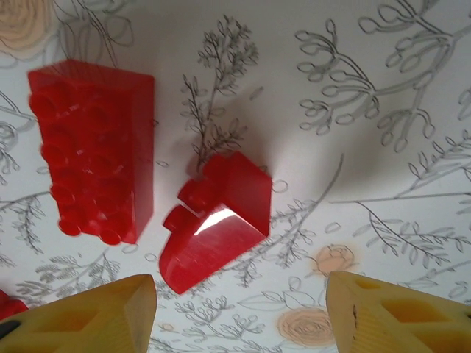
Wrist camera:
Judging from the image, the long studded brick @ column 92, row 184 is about six centimetres long.
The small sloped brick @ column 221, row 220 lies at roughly nine centimetres from the camera.
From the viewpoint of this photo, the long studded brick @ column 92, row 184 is ten centimetres away.
